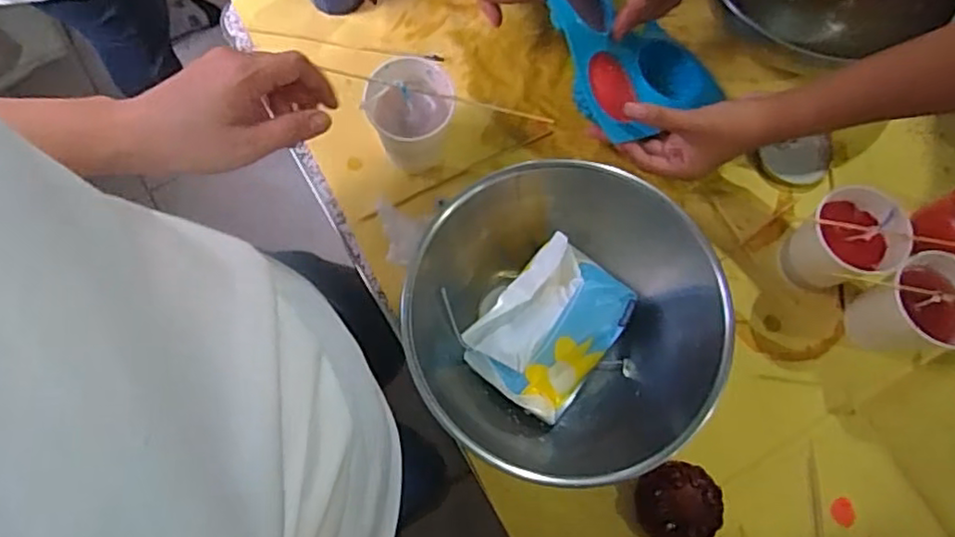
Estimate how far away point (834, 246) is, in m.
0.521
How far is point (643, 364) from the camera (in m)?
0.468
